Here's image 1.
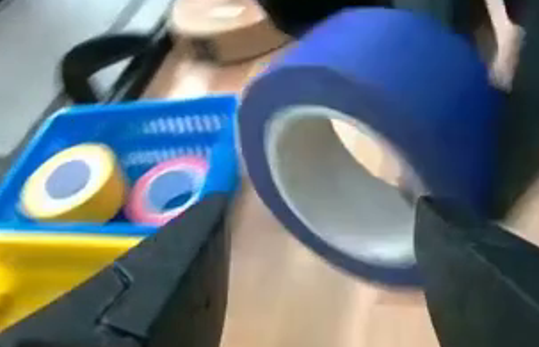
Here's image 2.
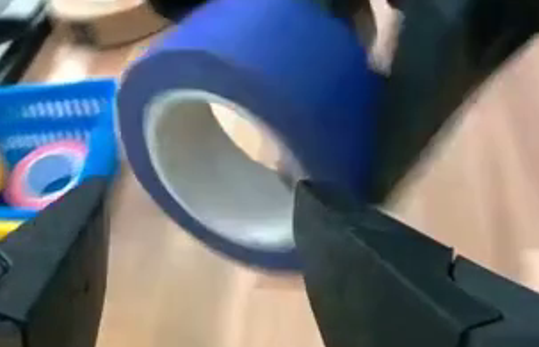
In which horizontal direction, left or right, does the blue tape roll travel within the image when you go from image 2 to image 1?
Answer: Right.
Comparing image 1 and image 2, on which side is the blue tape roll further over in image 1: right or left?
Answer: Right.
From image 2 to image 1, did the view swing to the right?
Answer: No.
